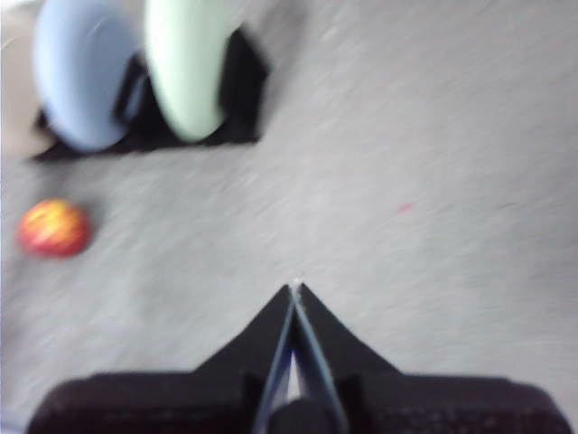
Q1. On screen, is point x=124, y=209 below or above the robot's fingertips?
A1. above

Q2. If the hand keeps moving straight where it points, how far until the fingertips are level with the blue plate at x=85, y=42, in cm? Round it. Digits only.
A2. 37

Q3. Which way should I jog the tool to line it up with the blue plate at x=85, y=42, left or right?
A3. left

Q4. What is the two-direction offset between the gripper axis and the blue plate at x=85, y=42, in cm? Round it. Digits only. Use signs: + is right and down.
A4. [-23, -9]

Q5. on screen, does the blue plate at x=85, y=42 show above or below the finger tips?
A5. above

